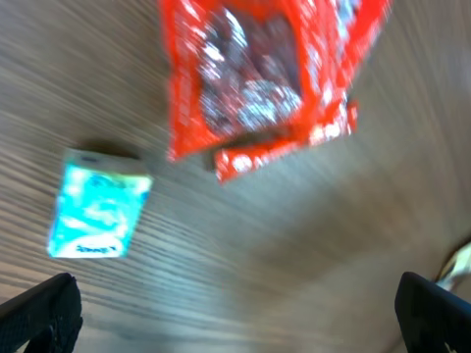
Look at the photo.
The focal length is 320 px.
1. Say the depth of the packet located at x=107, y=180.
It's about 0.201m away.
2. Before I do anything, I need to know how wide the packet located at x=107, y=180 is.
It's about 0.051m across.
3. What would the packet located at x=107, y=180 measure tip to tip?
About 0.074m.
